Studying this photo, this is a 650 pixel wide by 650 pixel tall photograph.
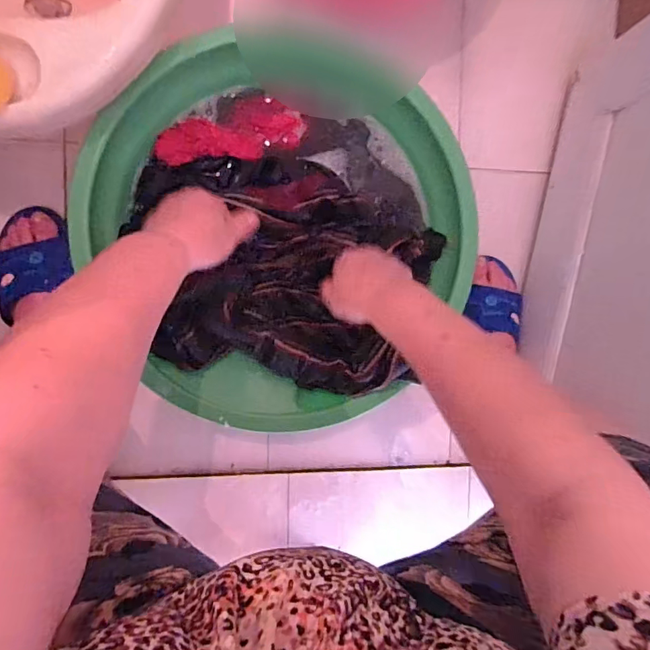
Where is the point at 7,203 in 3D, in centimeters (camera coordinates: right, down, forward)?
(-46.3, -17.8, 67.5)

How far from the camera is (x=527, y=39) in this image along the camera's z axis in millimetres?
736

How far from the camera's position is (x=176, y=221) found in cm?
40.1

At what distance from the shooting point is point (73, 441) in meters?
0.245

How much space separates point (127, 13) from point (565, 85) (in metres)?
0.651

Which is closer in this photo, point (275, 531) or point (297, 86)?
point (297, 86)

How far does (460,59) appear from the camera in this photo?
0.751 meters

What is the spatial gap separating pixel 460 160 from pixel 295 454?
0.496m

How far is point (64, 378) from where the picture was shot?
250mm

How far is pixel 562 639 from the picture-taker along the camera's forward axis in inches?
9.16

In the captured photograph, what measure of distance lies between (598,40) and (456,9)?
23.6cm

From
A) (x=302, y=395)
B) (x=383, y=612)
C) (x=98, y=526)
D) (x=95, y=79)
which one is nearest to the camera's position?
(x=383, y=612)

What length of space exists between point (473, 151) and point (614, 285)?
12.47 inches

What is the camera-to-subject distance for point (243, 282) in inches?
23.53

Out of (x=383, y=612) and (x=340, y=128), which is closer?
(x=383, y=612)

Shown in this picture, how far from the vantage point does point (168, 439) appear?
71.8 centimetres

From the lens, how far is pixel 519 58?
0.743 meters

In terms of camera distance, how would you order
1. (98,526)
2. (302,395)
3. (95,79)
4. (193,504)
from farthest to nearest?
(193,504) → (302,395) → (95,79) → (98,526)

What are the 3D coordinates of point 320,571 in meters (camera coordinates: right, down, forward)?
(-0.003, 0.166, 0.313)

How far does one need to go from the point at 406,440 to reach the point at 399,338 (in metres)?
0.374

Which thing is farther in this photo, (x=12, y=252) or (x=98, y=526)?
(x=12, y=252)

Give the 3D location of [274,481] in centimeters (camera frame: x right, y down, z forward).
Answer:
(-8.1, 25.1, 74.1)

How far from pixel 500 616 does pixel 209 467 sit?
1.603ft
